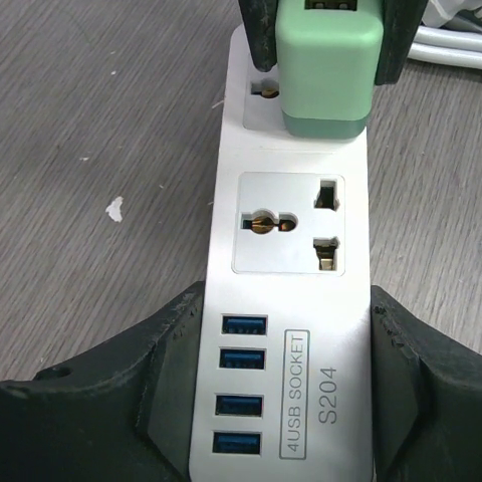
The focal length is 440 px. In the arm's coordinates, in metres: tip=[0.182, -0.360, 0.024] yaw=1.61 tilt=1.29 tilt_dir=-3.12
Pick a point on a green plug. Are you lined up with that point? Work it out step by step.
Green plug: at (327, 29)
Where the gripper would land, going straight down: (283, 295)
Offset right in the picture ≈ 0.009 m
Offset up in the picture ≈ 0.042 m
Picture right, in the arm's axes = (cos(yaw), sin(yaw)) = (cos(1.61), sin(1.61)) = (-0.039, 0.999)
Picture up, in the arm's axes = (-sin(yaw), cos(yaw)) = (-0.999, -0.039)
Move = offset right × picture right + offset up × picture up = 0.009 × (-0.039, 0.999) + 0.042 × (-0.999, -0.039) = (-0.042, 0.007) m
New position = tip + move = (0.182, -0.360) + (-0.042, 0.007) = (0.140, -0.353) m
Length of the move = √((-0.042)² + 0.007²) = 0.043 m
Lined up (within 0.02 m)? 0.043 ≥ 0.02, so no
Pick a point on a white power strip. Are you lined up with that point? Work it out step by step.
White power strip: at (283, 372)
Where the gripper would land, going straight down: (283, 295)
Offset right in the picture ≈ 0.000 m
Offset up in the picture ≈ -0.028 m
Picture right, in the arm's axes = (cos(yaw), sin(yaw)) = (cos(1.61), sin(1.61)) = (-0.039, 0.999)
Picture up, in the arm's axes = (-sin(yaw), cos(yaw)) = (-0.999, -0.039)
Move = offset right × picture right + offset up × picture up = 0.000 × (-0.039, 0.999) + (-0.028) × (-0.999, -0.039) = (0.028, 0.001) m
New position = tip + move = (0.182, -0.360) + (0.028, 0.001) = (0.210, -0.359) m
Length of the move = √(0.028² + 0.001²) = 0.028 m
Lined up (within 0.02 m)? 0.028 ≥ 0.02, so no
